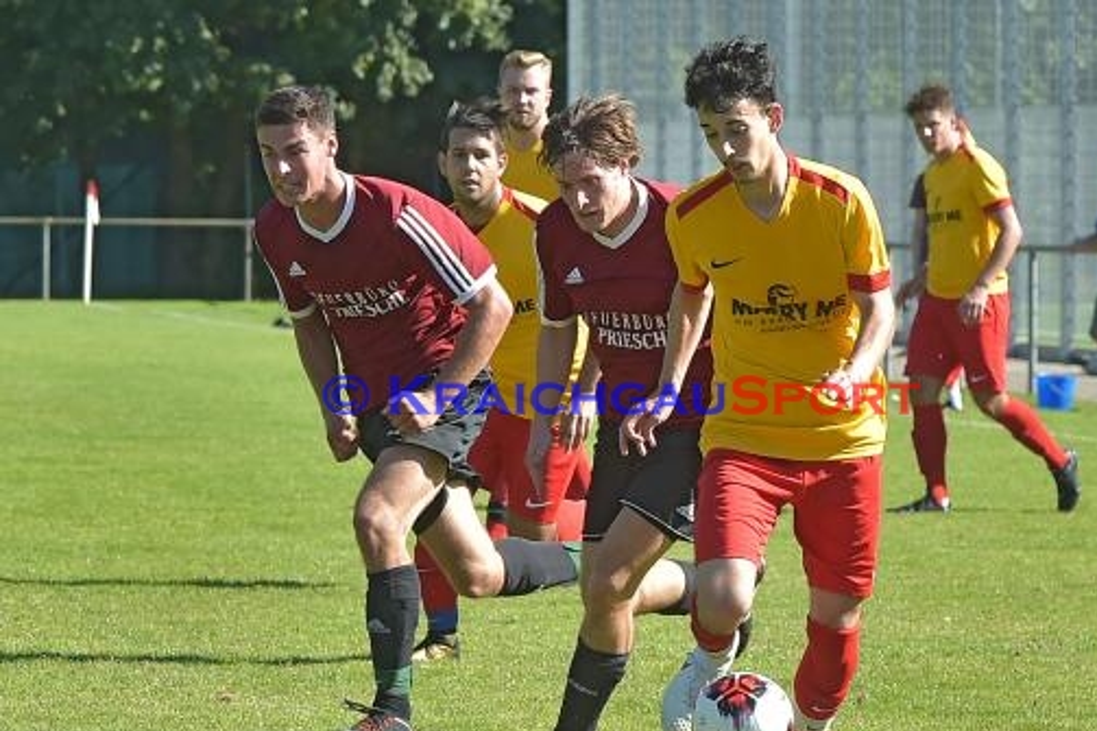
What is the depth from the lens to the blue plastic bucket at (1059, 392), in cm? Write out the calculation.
Edges: (1035, 392), (1076, 392)
Physical size across the line of sight ≈ 33.0 cm
Apparent size = 1076 - 1035 = 41 px
Focal length ≈ 5770 px
Depth = focal length · physical size / apparent size = 5770 · 33.0 / 41 = 4644.1 cm
